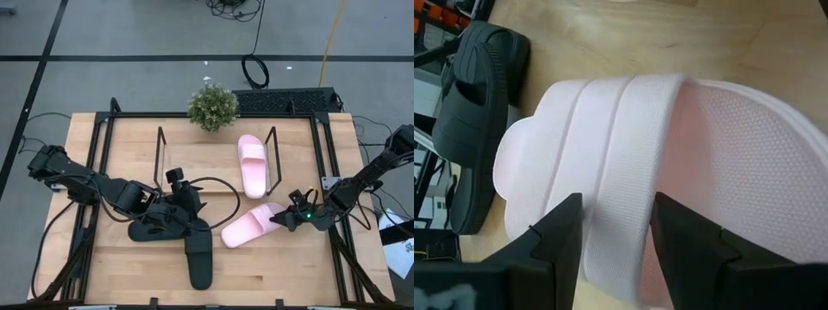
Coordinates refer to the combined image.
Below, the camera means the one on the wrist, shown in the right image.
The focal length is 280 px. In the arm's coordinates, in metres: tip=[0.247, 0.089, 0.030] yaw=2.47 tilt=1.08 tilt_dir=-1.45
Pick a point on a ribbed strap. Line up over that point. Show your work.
Ribbed strap: pixel (623, 137)
Where the gripper would land: (615, 203)
Error right in the image ≈ 0.012 m
Error up in the image ≈ 0.022 m
Image right, in the arm's axes = (cos(yaw), sin(yaw)) = (cos(2.47), sin(2.47)) = (-0.783, 0.622)
Image up, in the arm's axes = (-sin(yaw), cos(yaw)) = (-0.622, -0.783)
Move = error right × image right + error up × image up = 0.012 × (-0.783, 0.622) + 0.022 × (-0.622, -0.783) = (-0.023, -0.010) m
Target = tip + move = (0.247, 0.089) + (-0.023, -0.010) = (0.224, 0.079) m
Distance to move = √((-0.023)² + (-0.010)²) = 0.025 m
Lined up already (within 0.02 m)? 0.025 ≥ 0.02, so no
